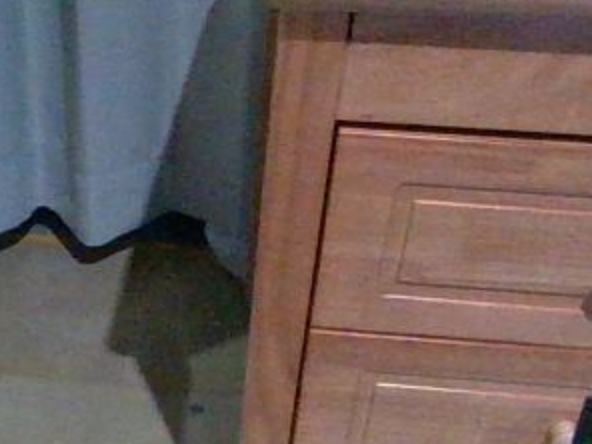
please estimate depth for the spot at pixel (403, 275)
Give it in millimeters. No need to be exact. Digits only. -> 509
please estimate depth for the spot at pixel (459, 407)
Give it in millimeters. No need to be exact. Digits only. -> 569
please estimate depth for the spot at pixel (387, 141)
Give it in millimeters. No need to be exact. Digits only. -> 466
